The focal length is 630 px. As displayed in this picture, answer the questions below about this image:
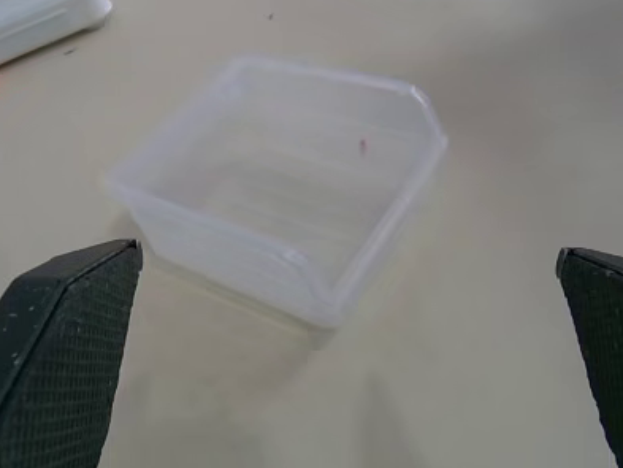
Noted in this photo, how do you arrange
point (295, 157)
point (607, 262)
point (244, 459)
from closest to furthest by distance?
point (607, 262)
point (244, 459)
point (295, 157)

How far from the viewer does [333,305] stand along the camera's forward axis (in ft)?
0.705

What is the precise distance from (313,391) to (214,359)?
3.8 centimetres

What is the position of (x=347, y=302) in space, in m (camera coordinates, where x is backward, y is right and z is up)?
(-0.220, 0.013, -0.024)

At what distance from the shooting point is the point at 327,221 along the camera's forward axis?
10.02 inches

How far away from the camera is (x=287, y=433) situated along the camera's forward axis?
0.194 m

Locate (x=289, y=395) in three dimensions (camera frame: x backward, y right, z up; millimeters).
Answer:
(-204, -7, -53)

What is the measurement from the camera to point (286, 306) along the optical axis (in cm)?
22.7

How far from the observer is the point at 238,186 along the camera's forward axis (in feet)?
0.914

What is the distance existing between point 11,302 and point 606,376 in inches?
3.09

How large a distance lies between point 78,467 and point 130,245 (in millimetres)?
36

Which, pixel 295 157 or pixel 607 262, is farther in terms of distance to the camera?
pixel 295 157

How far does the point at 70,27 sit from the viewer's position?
1.382 feet

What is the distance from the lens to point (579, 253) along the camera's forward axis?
0.325 ft

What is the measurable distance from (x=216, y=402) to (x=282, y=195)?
3.84 inches

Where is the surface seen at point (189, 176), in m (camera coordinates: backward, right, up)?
(-0.290, -0.057, 0.027)

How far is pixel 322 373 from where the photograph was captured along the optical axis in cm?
20.7

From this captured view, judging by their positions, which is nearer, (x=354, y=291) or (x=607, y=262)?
(x=607, y=262)

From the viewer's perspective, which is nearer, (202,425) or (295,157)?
(202,425)

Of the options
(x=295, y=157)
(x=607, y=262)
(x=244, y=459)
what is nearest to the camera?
(x=607, y=262)

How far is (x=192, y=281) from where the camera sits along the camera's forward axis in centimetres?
24.7

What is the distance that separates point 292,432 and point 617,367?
0.417ft

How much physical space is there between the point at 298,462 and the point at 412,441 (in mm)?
34
